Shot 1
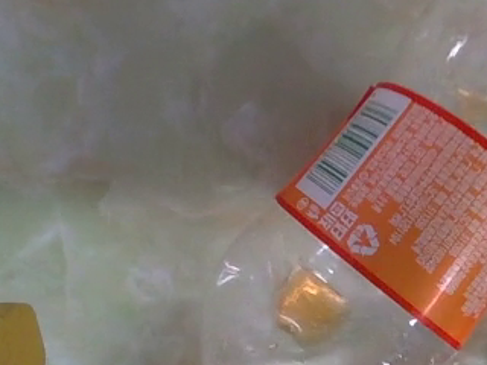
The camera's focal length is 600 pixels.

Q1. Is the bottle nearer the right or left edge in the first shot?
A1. right

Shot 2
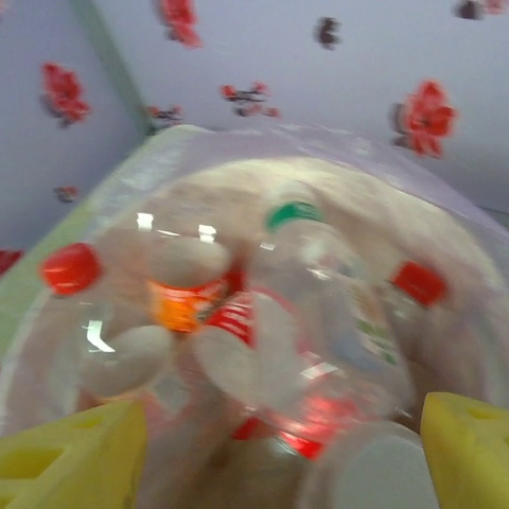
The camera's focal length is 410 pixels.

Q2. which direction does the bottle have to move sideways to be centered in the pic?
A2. left

